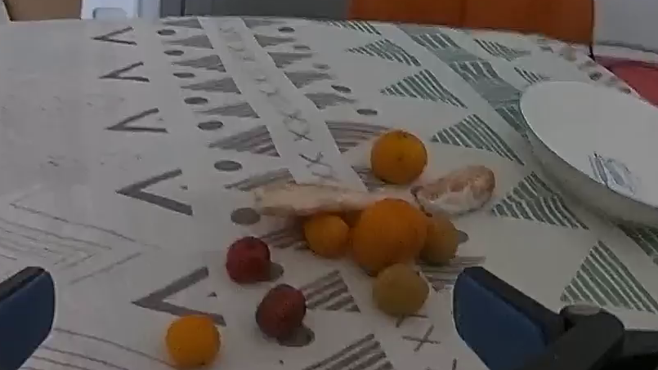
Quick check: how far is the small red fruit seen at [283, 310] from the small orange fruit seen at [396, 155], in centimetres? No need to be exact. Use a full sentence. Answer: Going straight from the small red fruit seen at [283, 310] to the small orange fruit seen at [396, 155] covers 16 cm.
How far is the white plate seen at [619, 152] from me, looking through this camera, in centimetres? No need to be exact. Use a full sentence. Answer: In this image, the depth of the white plate seen at [619, 152] is roughly 47 cm.
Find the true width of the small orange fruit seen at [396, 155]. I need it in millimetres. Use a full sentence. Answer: Measured across, the small orange fruit seen at [396, 155] comes to 37 mm.
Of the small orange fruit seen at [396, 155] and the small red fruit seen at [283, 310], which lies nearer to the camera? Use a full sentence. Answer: In the comparison between the small orange fruit seen at [396, 155] and the small red fruit seen at [283, 310], the closer to the camera is the small red fruit.
